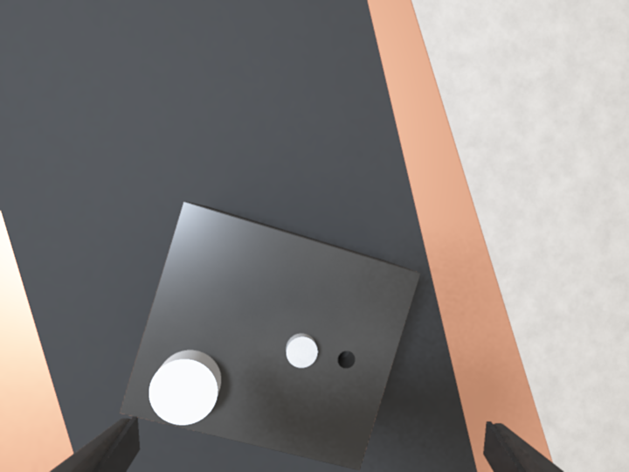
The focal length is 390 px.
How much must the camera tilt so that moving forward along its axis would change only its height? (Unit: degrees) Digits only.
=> 6
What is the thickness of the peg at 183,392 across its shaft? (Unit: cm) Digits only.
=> 3
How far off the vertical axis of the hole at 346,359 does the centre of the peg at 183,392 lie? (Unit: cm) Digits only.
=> 9
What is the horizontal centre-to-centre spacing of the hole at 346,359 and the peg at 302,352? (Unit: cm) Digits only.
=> 3
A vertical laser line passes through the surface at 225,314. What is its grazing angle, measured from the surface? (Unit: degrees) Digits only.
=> 90
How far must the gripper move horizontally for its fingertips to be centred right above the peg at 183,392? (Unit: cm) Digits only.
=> 6
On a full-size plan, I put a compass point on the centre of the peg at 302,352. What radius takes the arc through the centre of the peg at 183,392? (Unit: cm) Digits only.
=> 6
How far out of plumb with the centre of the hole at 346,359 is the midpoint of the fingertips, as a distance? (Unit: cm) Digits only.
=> 3
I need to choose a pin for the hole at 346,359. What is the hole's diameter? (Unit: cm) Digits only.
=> 1
